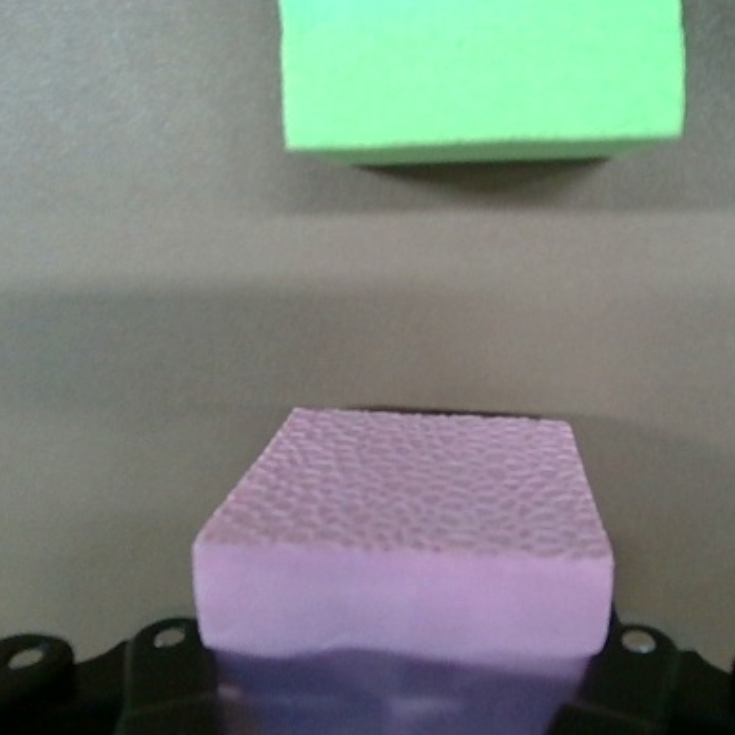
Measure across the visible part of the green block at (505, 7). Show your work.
Physical span ≈ 5.7 cm
Edges: (278, 7), (682, 7)
Apparent span = 682 − 278 = 404 px
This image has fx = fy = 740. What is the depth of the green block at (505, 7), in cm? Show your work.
Depth = focal length × physical span ÷ apparent span = 740 × 5.7 ÷ 404 = 10.4 cm
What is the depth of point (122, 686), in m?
0.11
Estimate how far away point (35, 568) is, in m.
0.18
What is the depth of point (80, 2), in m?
0.16
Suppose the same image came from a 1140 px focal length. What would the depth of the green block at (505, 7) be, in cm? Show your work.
Depth = focal length × physical span ÷ apparent span = 1140 × 5.7 ÷ 404 = 16.1 cm
